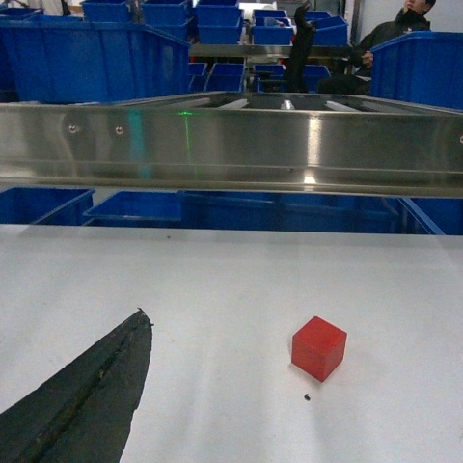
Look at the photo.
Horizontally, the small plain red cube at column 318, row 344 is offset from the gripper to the right.
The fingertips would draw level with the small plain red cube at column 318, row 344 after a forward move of 6.6 inches.
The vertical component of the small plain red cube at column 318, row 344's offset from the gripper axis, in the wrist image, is 6.9 inches down.
